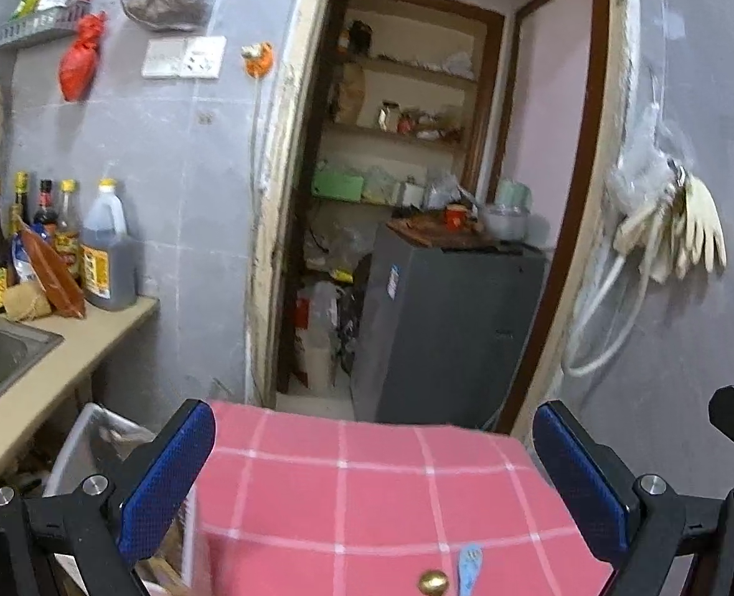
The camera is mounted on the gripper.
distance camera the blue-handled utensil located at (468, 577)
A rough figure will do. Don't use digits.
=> Twenty-eight centimetres
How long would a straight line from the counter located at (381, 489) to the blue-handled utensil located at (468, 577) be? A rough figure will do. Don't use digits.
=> Fourteen centimetres
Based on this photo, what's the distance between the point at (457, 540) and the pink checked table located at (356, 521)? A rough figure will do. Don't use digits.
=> Eleven centimetres
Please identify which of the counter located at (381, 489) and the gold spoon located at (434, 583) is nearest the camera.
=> The gold spoon
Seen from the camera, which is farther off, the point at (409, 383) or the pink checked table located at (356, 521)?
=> The point at (409, 383)
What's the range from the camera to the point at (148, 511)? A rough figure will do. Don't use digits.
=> Seven centimetres
